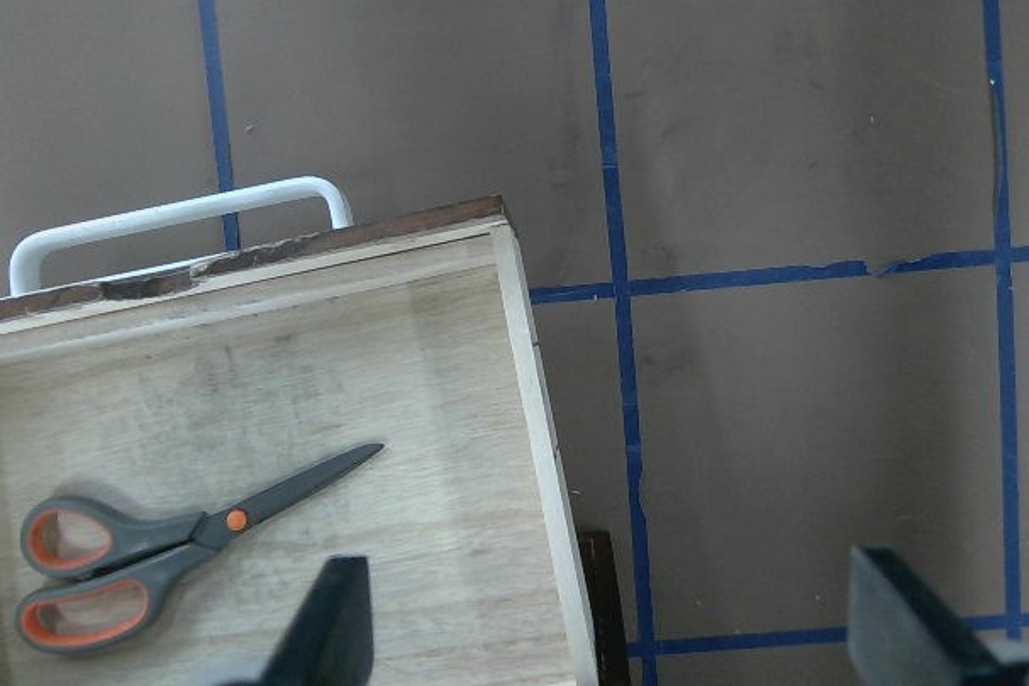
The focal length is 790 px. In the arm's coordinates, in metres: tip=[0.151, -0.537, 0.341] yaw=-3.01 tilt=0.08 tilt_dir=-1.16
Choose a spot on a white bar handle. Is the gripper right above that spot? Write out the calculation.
White bar handle: pixel (24, 271)
Going straight down, the gripper lands at: (583, 360)
Error right in the image ≈ -0.266 m
Error up in the image ≈ 0.063 m
Image right, in the arm's axes = (cos(yaw), sin(yaw)) = (cos(-3.01), sin(-3.01)) = (-0.991, -0.131)
Image up, in the arm's axes = (-sin(yaw), cos(yaw)) = (0.131, -0.991)
Move = error right × image right + error up × image up = -0.266 × (-0.991, -0.131) + 0.063 × (0.131, -0.991) = (0.272, -0.028) m
New position = tip + move = (0.151, -0.537) + (0.272, -0.028) = (0.423, -0.565) m
Distance to move = √(0.272² + (-0.028)²) = 0.273 m
Lined up (within 0.02 m)? 0.273 ≥ 0.02, so no
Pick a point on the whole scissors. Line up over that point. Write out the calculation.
Whole scissors: pixel (122, 563)
Going straight down, the gripper lands at: (583, 360)
Error right in the image ≈ -0.230 m
Error up in the image ≈ -0.081 m
Image right, in the arm's axes = (cos(yaw), sin(yaw)) = (cos(-3.01), sin(-3.01)) = (-0.991, -0.131)
Image up, in the arm's axes = (-sin(yaw), cos(yaw)) = (0.131, -0.991)
Move = error right × image right + error up × image up = -0.230 × (-0.991, -0.131) + (-0.081) × (0.131, -0.991) = (0.217, 0.110) m
New position = tip + move = (0.151, -0.537) + (0.217, 0.110) = (0.368, -0.427) m
Distance to move = √(0.217² + 0.110²) = 0.243 m
Lined up to begin with (within 0.02 m)? 0.243 ≥ 0.02, so no
